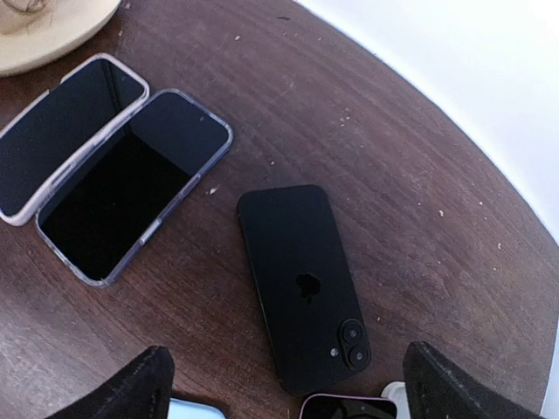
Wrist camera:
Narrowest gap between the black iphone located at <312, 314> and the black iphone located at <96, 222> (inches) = 1.2 inches
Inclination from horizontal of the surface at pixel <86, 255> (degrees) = 1 deg
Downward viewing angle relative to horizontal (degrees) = 63 deg
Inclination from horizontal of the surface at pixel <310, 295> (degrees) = 1 deg
